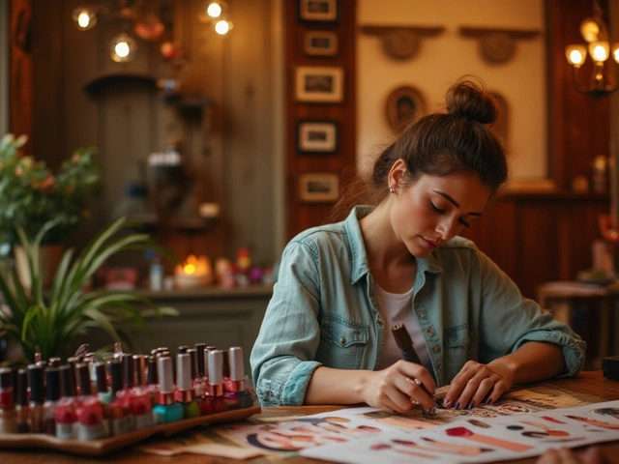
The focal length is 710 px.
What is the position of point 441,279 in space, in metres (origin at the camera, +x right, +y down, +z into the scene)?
(0.34, 0.12, 1.83)

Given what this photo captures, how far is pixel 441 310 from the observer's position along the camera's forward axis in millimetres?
1785

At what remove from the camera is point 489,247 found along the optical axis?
18.0 ft

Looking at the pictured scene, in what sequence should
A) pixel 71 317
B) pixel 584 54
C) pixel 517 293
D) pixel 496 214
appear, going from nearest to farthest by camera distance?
pixel 517 293
pixel 71 317
pixel 584 54
pixel 496 214

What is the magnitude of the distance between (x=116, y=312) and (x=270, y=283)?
5.32ft

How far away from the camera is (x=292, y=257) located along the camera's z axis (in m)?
1.70

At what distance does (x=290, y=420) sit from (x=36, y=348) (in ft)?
4.86

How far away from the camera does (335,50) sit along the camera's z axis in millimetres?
4902

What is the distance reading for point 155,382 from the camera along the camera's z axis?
3.90 ft

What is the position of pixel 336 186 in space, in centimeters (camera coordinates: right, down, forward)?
(18, -32, 493)

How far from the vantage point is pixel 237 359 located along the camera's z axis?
1.21m

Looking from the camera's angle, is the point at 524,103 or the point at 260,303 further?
the point at 524,103

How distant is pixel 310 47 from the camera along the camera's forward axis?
4.87 meters

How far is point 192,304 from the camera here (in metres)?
4.43

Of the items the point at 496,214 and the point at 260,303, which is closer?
the point at 260,303

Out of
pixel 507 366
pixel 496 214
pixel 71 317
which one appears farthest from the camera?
pixel 496 214

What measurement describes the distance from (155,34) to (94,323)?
2.49m

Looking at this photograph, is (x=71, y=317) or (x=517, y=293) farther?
(x=71, y=317)

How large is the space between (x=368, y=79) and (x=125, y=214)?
2.07 metres

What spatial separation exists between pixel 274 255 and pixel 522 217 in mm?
2017

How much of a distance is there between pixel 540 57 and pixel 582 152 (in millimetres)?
837

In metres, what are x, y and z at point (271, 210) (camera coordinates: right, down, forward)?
(-0.26, -0.15, 4.95)

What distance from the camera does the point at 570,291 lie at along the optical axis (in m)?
4.73
